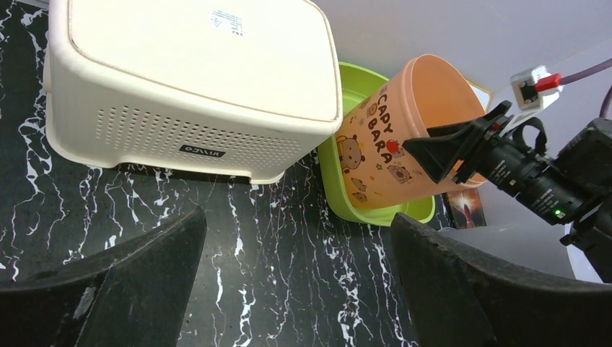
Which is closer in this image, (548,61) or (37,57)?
(37,57)

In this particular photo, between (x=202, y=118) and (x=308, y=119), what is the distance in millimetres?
131

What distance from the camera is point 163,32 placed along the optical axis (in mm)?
322

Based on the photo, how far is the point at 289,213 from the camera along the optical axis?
0.570m

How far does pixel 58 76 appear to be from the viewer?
0.946 ft

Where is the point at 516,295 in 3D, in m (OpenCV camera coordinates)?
(0.042, 0.023, 0.061)

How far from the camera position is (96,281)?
0.231ft

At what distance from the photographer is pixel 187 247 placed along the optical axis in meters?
0.125

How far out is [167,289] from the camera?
10.6cm

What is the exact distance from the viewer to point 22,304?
0.171 feet

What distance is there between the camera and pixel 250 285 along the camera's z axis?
0.488 metres

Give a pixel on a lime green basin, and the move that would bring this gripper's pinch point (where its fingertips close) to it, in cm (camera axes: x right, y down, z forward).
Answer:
(357, 87), offset (13.9, -23.0, 59.7)

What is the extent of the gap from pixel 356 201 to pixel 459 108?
0.267 metres

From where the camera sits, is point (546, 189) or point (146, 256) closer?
point (146, 256)

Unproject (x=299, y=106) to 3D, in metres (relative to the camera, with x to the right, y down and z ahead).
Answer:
(-0.002, -0.088, 0.393)

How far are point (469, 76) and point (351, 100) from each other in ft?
1.176

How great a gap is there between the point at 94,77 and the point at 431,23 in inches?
24.73

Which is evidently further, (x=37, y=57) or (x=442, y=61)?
(x=442, y=61)

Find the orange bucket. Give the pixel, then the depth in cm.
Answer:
(382, 155), 50.2 cm
